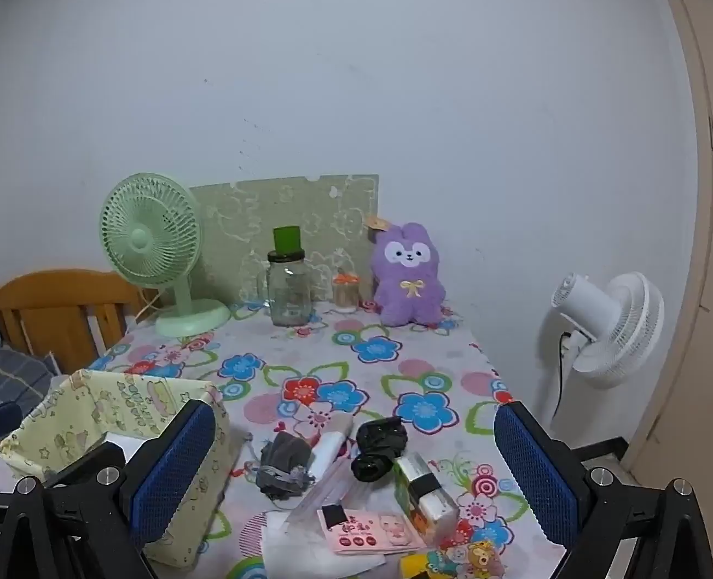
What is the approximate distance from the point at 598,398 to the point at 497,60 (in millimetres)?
1073

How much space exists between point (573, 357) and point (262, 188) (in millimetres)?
800

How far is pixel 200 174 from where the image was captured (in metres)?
0.68

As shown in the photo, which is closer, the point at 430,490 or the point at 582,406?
the point at 430,490

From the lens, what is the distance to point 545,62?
1.935ft

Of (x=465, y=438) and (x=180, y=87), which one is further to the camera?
(x=180, y=87)

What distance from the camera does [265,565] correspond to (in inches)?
7.05

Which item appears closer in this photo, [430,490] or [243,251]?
[430,490]

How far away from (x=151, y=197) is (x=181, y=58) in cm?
41.9

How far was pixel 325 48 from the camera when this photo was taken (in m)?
0.60

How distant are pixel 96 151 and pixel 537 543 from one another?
1.12 metres

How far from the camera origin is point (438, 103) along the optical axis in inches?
25.21

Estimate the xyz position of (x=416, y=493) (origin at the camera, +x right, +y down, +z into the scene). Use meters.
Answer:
(0.046, 0.154, 0.220)

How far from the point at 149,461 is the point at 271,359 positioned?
46.8cm

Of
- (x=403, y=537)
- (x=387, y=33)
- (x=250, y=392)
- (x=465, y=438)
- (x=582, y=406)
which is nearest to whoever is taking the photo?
(x=403, y=537)

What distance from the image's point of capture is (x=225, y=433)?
0.29 meters

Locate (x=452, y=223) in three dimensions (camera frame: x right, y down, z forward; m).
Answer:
(0.215, -0.149, 0.724)

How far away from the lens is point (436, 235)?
73.3 centimetres

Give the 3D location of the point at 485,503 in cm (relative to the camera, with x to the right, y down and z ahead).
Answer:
(12.0, 19.6, 24.9)

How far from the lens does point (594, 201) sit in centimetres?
69.8

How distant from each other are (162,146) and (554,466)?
873 mm

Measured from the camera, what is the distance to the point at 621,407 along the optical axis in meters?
0.91

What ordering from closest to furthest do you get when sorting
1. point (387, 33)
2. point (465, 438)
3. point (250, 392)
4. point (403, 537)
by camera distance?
point (403, 537)
point (465, 438)
point (250, 392)
point (387, 33)
